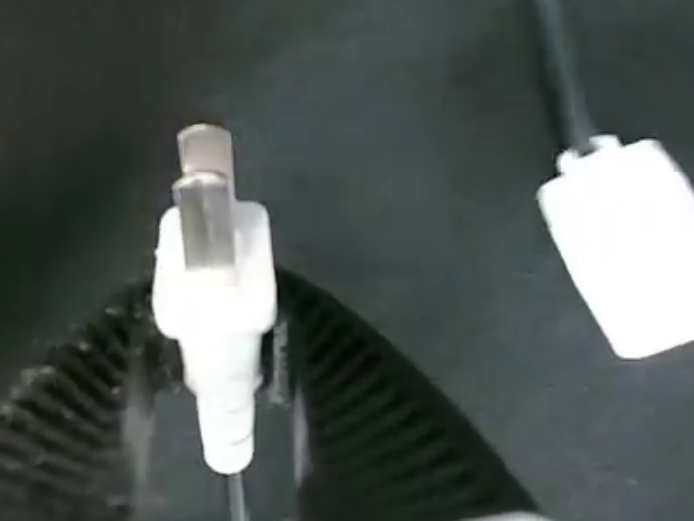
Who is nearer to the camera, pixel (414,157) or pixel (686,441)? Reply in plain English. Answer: Weighing pixel (414,157) against pixel (686,441) for camera distance, the nearer is pixel (414,157).
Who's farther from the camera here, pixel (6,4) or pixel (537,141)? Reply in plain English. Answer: Looking at pixel (6,4) and pixel (537,141), the one further back is pixel (537,141).
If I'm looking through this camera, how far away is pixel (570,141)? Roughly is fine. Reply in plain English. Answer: The range from the camera to pixel (570,141) is 0.19 metres.
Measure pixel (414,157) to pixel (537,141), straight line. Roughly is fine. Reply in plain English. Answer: From pixel (414,157) to pixel (537,141) it is 0.03 metres.
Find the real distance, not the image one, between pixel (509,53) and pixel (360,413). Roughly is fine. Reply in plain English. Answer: distance from pixel (509,53) to pixel (360,413) is roughly 0.10 metres
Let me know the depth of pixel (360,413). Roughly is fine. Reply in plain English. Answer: The range from the camera to pixel (360,413) is 0.10 metres.
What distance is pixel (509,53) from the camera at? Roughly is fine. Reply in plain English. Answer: The camera sees pixel (509,53) at a depth of 0.17 metres.
